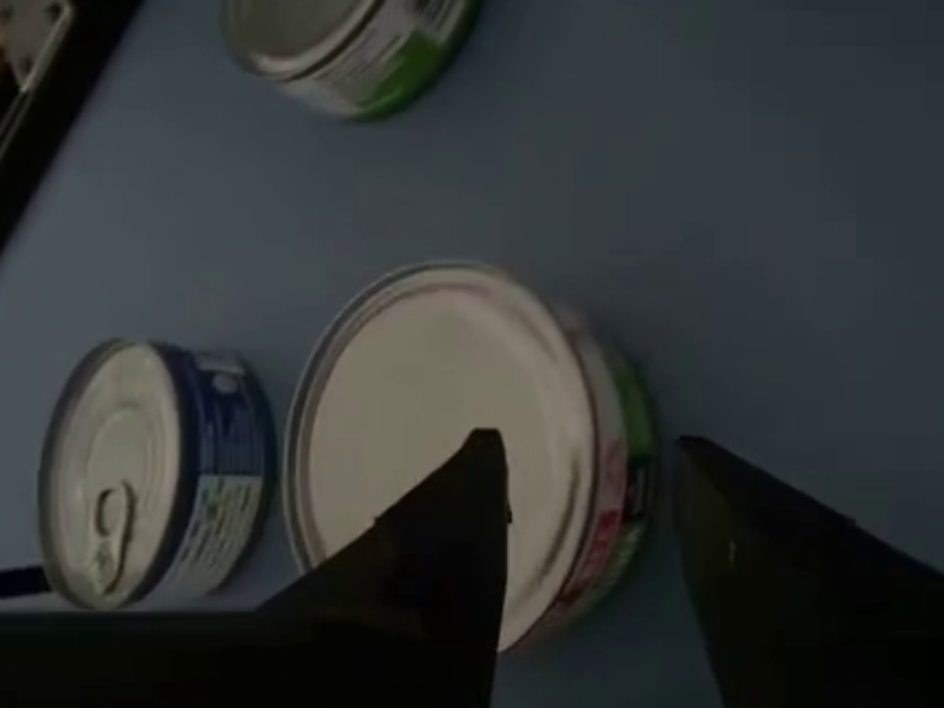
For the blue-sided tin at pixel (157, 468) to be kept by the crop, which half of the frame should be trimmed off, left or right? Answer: Right.
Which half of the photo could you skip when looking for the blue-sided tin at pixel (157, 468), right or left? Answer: Right.
